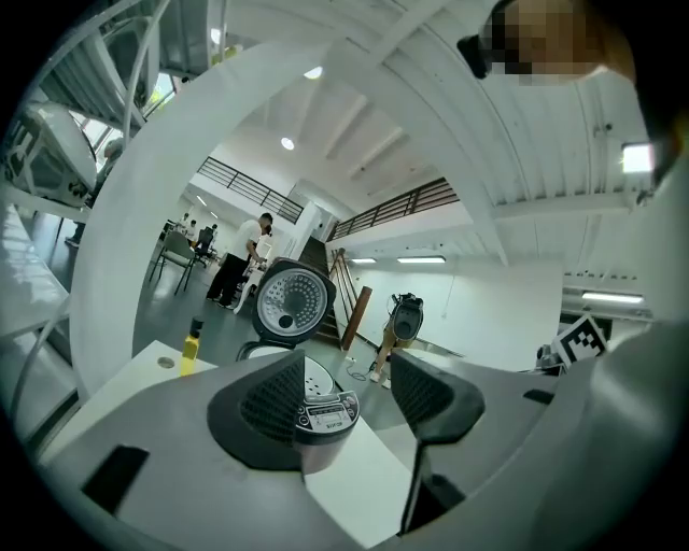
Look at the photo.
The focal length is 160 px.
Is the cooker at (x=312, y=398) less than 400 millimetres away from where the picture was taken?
yes
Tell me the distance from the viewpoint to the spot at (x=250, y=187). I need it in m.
4.804 metres
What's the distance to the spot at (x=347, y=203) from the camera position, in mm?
6219 millimetres
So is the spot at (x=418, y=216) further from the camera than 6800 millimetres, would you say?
no
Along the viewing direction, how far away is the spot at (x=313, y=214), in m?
2.573 metres
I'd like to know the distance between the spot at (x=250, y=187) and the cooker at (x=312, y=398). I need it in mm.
6513 millimetres
